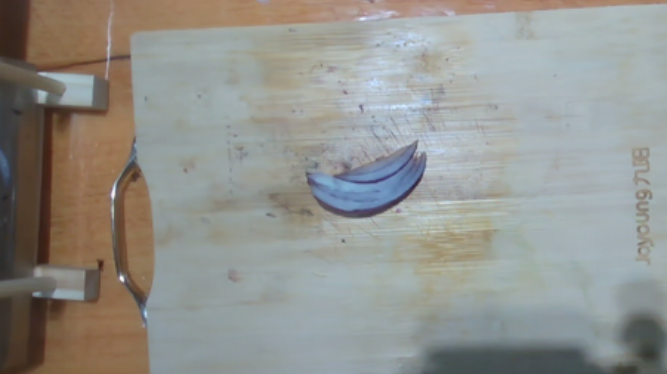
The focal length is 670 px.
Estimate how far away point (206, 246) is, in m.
0.408
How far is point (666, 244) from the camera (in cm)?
40.9
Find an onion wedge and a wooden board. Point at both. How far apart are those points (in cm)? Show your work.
Onion wedge: pixel (368, 187), depth: about 40.2 cm
Wooden board: pixel (531, 145), depth: about 40.5 cm
Offset in the image plane: about 10.2 cm
Depth offset = 40.5 - 40.2 = 0.3 cm
Distance = sqrt(offset in the image plane^2 + depth offset^2) = sqrt(10.2^2 + 0.3^2) = 10.2 cm
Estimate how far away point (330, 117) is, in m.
0.406
